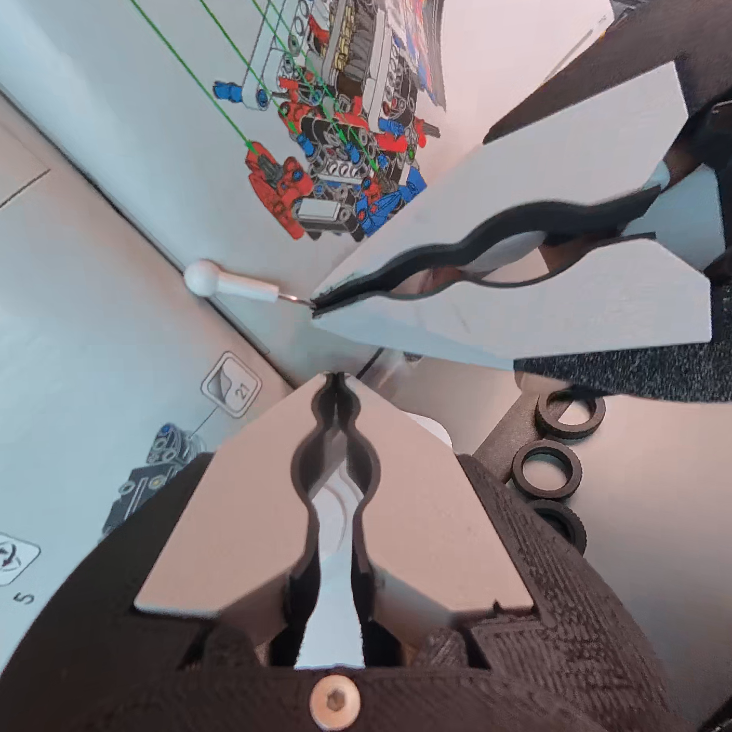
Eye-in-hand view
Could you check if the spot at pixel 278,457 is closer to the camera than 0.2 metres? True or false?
True.
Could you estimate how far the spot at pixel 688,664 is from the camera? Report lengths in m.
Maybe 0.221 metres.
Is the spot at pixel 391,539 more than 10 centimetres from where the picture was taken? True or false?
False.
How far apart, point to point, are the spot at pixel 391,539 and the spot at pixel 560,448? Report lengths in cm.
Around 24.9 centimetres, point to point.
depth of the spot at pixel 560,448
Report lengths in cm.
Roughly 28.7 centimetres from the viewpoint.
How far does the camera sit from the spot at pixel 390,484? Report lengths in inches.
The depth is 3.4 inches.
